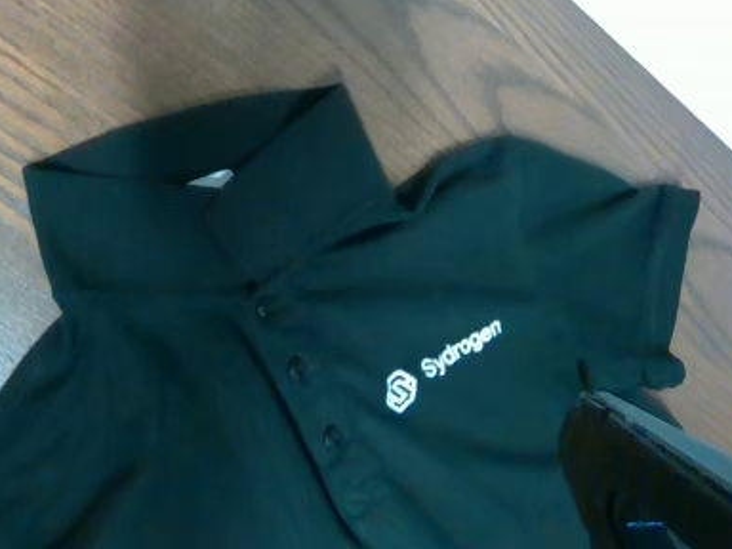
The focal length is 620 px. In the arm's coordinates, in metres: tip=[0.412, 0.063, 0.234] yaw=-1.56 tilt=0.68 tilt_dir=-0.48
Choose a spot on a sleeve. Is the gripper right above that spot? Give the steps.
Sleeve: at (607, 225)
Where the gripper would land: (104, 327)
Offset right in the image ≈ 0.338 m
Offset up in the image ≈ 0.067 m
Image right, in the arm's axes = (cos(yaw), sin(yaw)) = (cos(-1.56), sin(-1.56)) = (0.011, -1.000)
Image up, in the arm's axes = (-sin(yaw), cos(yaw)) = (1.000, 0.011)
Move = offset right × image right + offset up × image up = 0.338 × (0.011, -1.000) + 0.067 × (1.000, 0.011) = (0.071, -0.337) m
Goal = tip + move = (0.412, 0.063) + (0.071, -0.337) = (0.483, -0.274) m
Length of the move = √(0.071² + (-0.337)²) = 0.344 m
Lined up (within 0.02 m)? 0.344 ≥ 0.02, so no
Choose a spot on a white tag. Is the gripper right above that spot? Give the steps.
White tag: at (214, 180)
Where the gripper would land: (104, 327)
Offset right in the image ≈ 0.057 m
Offset up in the image ≈ 0.081 m
Image right, in the arm's axes = (cos(yaw), sin(yaw)) = (cos(-1.56), sin(-1.56)) = (0.011, -1.000)
Image up, in the arm's axes = (-sin(yaw), cos(yaw)) = (1.000, 0.011)
Move = offset right × image right + offset up × image up = 0.057 × (0.011, -1.000) + 0.081 × (1.000, 0.011) = (0.082, -0.056) m
Goal = tip + move = (0.412, 0.063) + (0.082, -0.056) = (0.494, 0.007) m
Length of the move = √(0.082² + (-0.056)²) = 0.099 m
Lined up (within 0.02 m)? 0.099 ≥ 0.02, so no
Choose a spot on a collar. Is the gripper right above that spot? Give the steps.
Collar: at (284, 138)
Where the gripper would land: (104, 327)
Offset right in the image ≈ 0.097 m
Offset up in the image ≈ 0.108 m
Image right, in the arm's axes = (cos(yaw), sin(yaw)) = (cos(-1.56), sin(-1.56)) = (0.011, -1.000)
Image up, in the arm's axes = (-sin(yaw), cos(yaw)) = (1.000, 0.011)
Move = offset right × image right + offset up × image up = 0.097 × (0.011, -1.000) + 0.108 × (1.000, 0.011) = (0.109, -0.096) m
Goal = tip + move = (0.412, 0.063) + (0.109, -0.096) = (0.521, -0.033) m
Length of the move = √(0.109² + (-0.096)²) = 0.145 m
Lined up (within 0.02 m)? 0.145 ≥ 0.02, so no
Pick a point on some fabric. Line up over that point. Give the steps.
Fabric: at (315, 361)
Where the gripper would land: (104, 327)
Offset right in the image ≈ 0.117 m
Offset up in the image ≈ -0.019 m
Image right, in the arm's axes = (cos(yaw), sin(yaw)) = (cos(-1.56), sin(-1.56)) = (0.011, -1.000)
Image up, in the arm's axes = (-sin(yaw), cos(yaw)) = (1.000, 0.011)
Move = offset right × image right + offset up × image up = 0.117 × (0.011, -1.000) + (-0.019) × (1.000, 0.011) = (-0.018, -0.117) m
Goal = tip + move = (0.412, 0.063) + (-0.018, -0.117) = (0.394, -0.054) m
Length of the move = √((-0.018)² + (-0.117)²) = 0.118 m
Lined up to begin with (within 0.02 m)? 0.118 ≥ 0.02, so no
